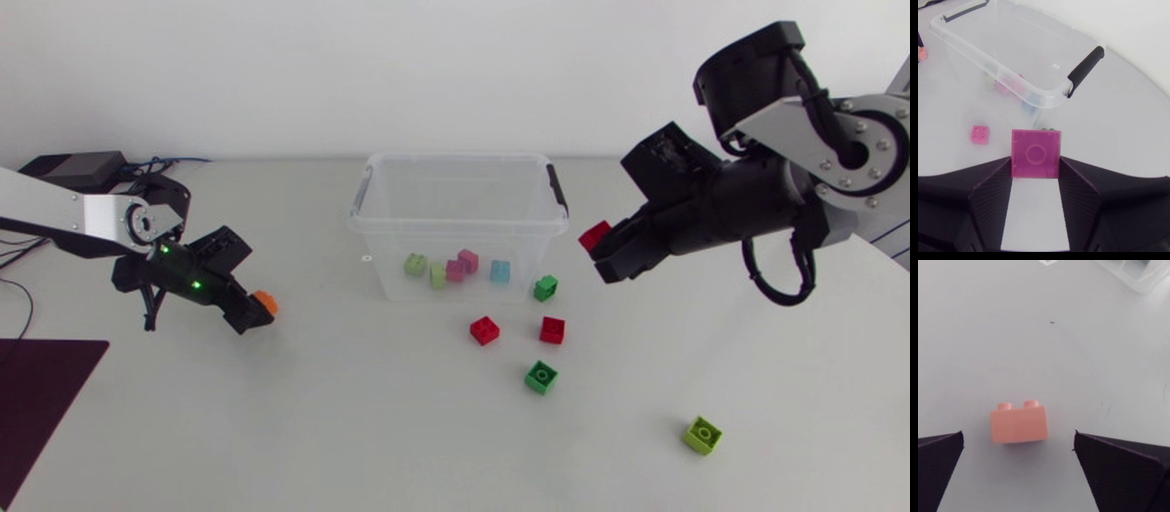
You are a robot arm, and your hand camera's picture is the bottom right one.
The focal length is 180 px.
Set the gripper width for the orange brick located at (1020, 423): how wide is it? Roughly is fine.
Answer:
2 cm.
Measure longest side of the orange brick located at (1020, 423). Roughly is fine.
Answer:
3 cm.
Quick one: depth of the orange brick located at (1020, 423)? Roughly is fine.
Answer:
10 cm.
